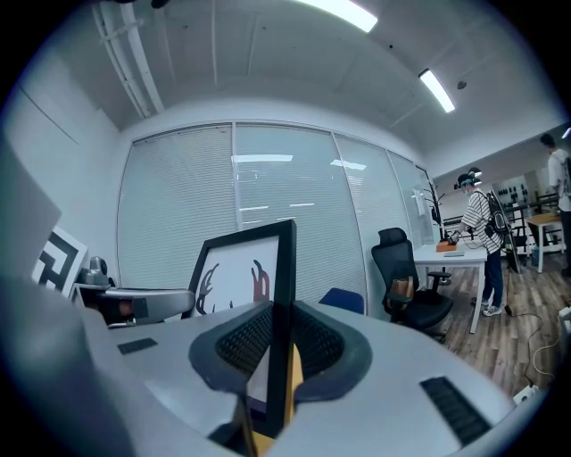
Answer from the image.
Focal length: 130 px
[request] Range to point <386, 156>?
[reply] 1.612 meters
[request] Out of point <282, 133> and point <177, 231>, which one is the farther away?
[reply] point <282, 133>
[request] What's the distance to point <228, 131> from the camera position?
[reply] 1.001 meters
